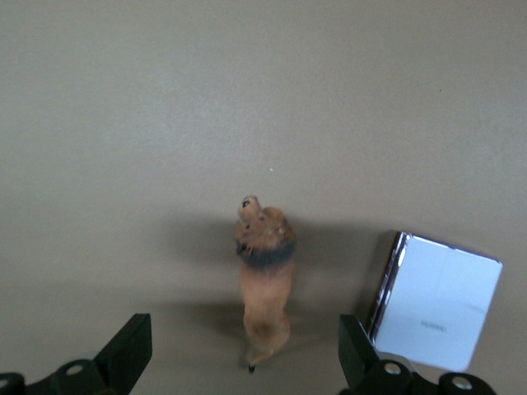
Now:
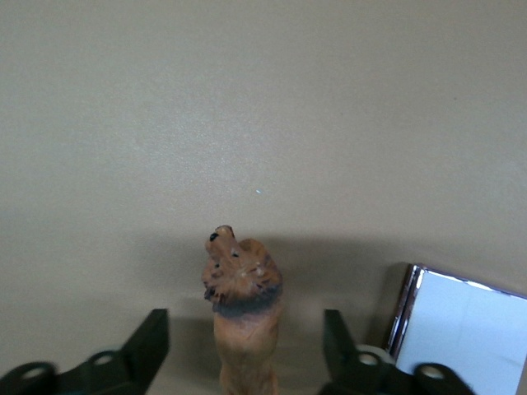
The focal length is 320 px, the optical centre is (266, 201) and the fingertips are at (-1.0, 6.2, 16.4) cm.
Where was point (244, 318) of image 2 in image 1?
[268, 268]
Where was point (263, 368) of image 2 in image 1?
[280, 310]
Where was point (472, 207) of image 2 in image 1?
[451, 184]
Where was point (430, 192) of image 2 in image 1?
[416, 170]
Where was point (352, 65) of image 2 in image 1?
[353, 60]
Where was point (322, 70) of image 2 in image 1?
[327, 64]
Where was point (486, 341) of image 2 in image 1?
[457, 293]
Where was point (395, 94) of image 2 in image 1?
[389, 86]
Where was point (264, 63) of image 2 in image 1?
[277, 58]
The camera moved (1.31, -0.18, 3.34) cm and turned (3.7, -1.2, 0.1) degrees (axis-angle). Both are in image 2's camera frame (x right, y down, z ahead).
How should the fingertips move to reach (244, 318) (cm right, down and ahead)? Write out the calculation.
Same point in image 1: (268, 268)
Lens distortion: small
Without the rotation = (268, 268) rotated by (-3.7, 1.2, -0.1) degrees = (275, 290)
Parallax in x = 275 - 244 = 31 px
Pixels from centre = 275 - 266 = 9 px
Depth = (focal length · move right - pixels from centre · move ahead) / parallax = (320 · 1.31 - 9 · 3.34) / 31 = (419.2 - 30.06) / 31 = 389.14 / 31 = 12.6 cm
Right of the camera = (x - centre x) · depth / focal length = (244 - 266) · 12.6 / 320 = -0.9 cm
Down from the camera = (y - centre y) · depth / focal length = (318 - 201) · 12.6 / 320 = 4.6 cm
From the fingertips = (right, down, depth) - fingertips = (-0.9, 4.6, 12.6) - (-1.0, 6.2, 16.4) = (0.1, -1.6, -3.8) cm
Between the fingers? no
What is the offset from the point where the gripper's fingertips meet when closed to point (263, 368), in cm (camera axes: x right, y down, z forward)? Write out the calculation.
Same point in image 1: (280, 310)
Lens distortion: small
Without the rotation = (280, 310) rotated by (-3.7, 1.2, -0.1) degrees = (287, 334)
Parallax in y = 334 - 368 = -34 px
Pixels from centre = 334 - 201 = 133 px
Depth = (focal length · move down - pixels from centre · move ahead) / parallax = (320 · (-0.18) - 133 · 3.34) / (-34) = (-57.6 - 444.22) / (-34) = -501.82 / (-34) = 14.8 cm
Right of the camera = (x - centre x) · depth / focal length = (263 - 266) · 14.8 / 320 = -0.1 cm
Down from the camera = (y - centre y) · depth / focal length = (368 - 201) · 14.8 / 320 = 7.7 cm
From the fingertips = (right, down, depth) - fingertips = (-0.1, 7.7, 14.8) - (-1.0, 6.2, 16.4) = (0.9, 1.5, -1.6) cm
Between the fingers? maybe
